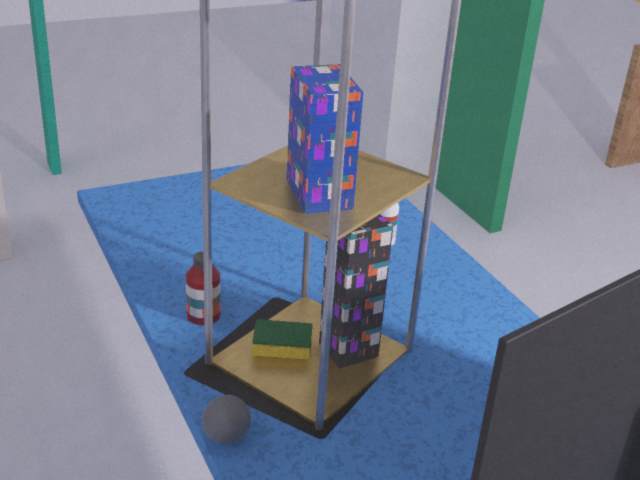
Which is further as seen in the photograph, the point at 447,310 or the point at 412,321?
the point at 447,310

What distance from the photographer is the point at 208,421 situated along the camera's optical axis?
3.891ft

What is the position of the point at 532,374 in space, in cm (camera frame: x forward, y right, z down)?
(74.6, 18.0, 11.4)

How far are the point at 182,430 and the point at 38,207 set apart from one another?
1.404 metres

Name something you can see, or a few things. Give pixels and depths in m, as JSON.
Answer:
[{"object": "sponge", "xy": [282, 339], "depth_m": 1.367}, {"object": "ball", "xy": [226, 419], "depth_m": 1.178}]

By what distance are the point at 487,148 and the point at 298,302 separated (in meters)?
2.049

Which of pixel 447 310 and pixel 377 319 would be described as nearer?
pixel 377 319

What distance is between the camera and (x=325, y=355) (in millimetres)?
1181

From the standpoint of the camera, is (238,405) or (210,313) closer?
(238,405)

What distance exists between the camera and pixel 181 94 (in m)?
4.526

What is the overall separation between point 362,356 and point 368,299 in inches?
4.25

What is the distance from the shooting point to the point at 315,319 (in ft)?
4.811

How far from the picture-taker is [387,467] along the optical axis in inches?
47.10

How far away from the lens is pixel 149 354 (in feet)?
8.942

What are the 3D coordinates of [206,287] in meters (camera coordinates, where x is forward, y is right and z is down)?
(1.285, -0.165, 0.069)

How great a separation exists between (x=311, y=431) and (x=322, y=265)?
0.435 meters

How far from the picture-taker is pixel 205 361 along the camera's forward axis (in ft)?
4.461

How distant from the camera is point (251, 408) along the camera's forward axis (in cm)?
128.1
